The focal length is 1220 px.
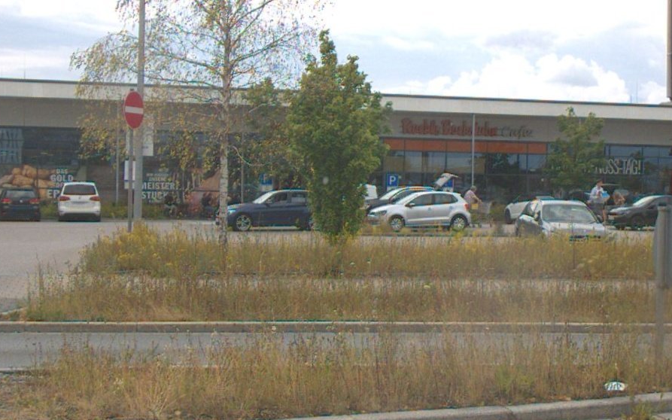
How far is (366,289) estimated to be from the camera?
51.1 ft

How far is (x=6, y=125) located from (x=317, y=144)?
41.3m

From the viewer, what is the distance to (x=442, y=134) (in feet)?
232

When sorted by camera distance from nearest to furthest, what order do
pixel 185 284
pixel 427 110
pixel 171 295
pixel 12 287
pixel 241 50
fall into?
pixel 171 295, pixel 185 284, pixel 12 287, pixel 241 50, pixel 427 110

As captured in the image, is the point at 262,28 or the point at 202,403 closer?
the point at 202,403

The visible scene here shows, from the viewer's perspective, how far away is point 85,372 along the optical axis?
810 cm

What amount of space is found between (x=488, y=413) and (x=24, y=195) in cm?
4858

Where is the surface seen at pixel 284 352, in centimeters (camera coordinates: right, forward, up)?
(-34, 801, -89)

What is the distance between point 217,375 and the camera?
25.3ft

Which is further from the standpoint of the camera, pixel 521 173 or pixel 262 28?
pixel 521 173

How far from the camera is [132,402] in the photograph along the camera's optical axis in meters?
7.40

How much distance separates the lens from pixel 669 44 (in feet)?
53.8

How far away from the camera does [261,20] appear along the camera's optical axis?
76.7 ft

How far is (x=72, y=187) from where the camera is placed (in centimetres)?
5429

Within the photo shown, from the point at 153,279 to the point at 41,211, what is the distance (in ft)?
131

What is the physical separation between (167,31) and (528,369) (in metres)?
15.6

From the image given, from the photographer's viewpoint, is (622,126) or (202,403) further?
(622,126)

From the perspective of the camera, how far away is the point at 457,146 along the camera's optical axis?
7087 centimetres

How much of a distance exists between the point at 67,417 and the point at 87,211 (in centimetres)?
4785

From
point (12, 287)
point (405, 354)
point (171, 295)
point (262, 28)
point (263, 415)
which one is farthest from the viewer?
point (262, 28)

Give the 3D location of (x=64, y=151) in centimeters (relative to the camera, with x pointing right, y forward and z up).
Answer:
(-1450, 6537, 298)

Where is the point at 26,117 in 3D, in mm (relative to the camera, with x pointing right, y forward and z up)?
(-16359, 64803, 4692)

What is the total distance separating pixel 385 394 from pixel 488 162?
211 ft
